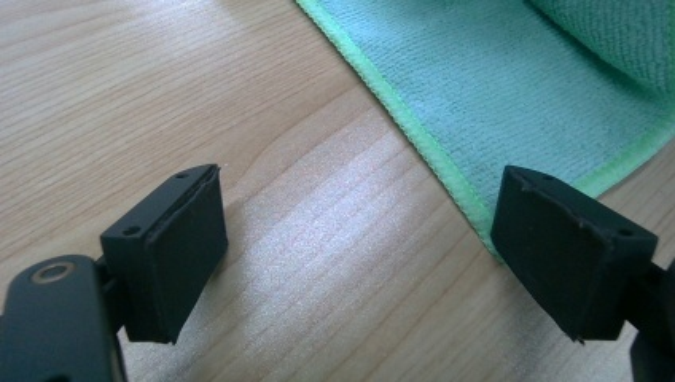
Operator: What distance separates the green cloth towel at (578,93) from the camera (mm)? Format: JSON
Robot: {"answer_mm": 126}
